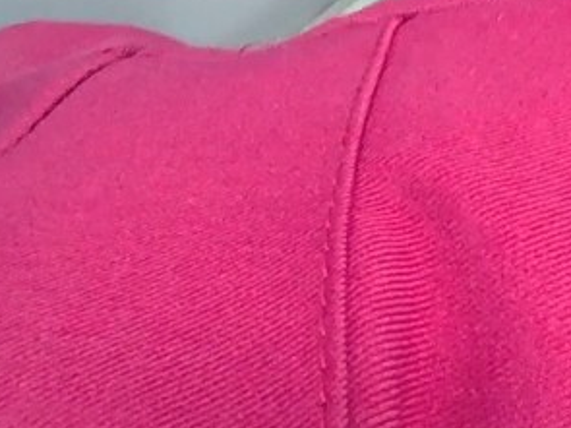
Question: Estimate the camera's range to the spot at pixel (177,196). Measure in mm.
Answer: 77 mm

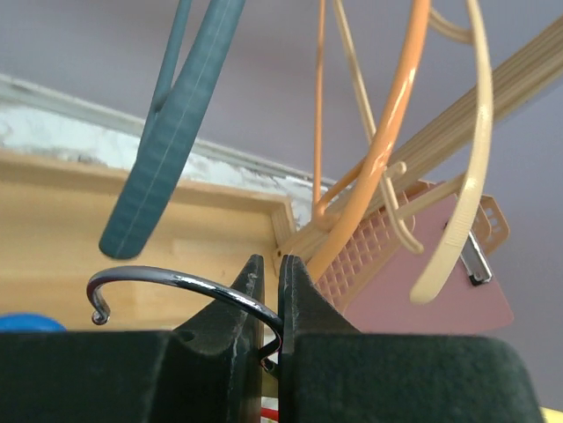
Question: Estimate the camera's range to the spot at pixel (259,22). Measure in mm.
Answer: 538 mm

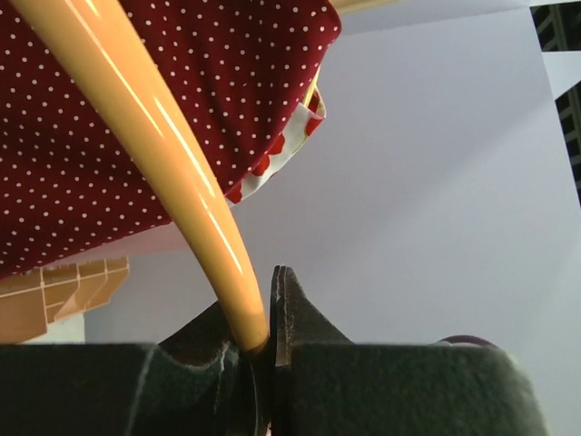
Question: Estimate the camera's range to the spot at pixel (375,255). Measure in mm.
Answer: 747 mm

